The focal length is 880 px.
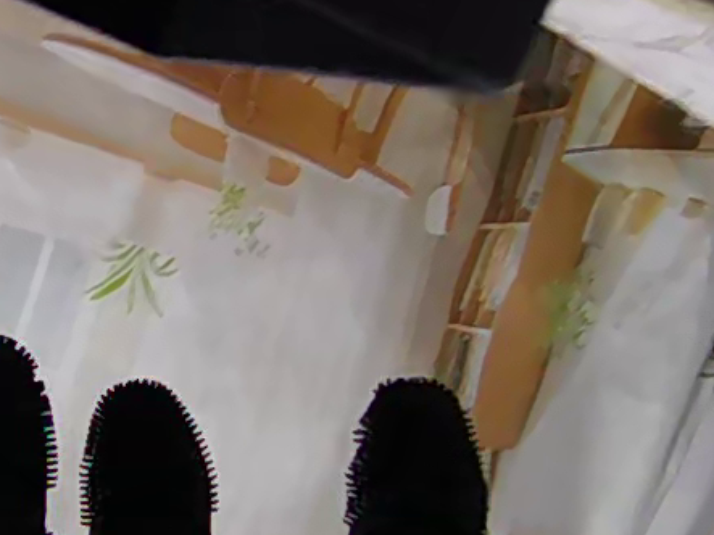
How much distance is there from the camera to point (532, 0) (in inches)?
5.28

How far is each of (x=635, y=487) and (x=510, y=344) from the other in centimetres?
46.1

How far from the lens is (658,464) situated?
4.716ft

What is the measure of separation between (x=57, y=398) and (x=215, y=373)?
153 mm

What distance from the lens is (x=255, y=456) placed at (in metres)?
0.790

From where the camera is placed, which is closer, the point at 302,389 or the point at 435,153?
the point at 302,389

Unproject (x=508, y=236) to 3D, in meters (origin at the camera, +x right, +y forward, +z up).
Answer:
(0.159, 1.053, 0.032)

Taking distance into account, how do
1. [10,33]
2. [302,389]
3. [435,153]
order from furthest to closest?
[435,153] > [302,389] > [10,33]

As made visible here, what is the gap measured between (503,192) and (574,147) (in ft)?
0.488

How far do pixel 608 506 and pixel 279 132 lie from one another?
3.074 feet

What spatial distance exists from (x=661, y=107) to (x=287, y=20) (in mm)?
1110

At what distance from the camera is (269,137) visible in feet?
2.388

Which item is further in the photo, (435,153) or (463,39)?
(435,153)

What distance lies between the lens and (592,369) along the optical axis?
51.00 inches

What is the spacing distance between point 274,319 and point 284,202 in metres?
0.102

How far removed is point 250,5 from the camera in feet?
0.672

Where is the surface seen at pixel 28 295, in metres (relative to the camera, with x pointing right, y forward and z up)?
(-0.228, 0.583, -0.019)

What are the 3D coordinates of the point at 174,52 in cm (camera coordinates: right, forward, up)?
(-5.0, 24.0, 5.9)

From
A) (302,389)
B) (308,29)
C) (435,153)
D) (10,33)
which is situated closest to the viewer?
(308,29)

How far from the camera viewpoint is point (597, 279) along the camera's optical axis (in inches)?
49.60

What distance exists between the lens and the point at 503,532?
1235 mm

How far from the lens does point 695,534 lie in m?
2.229
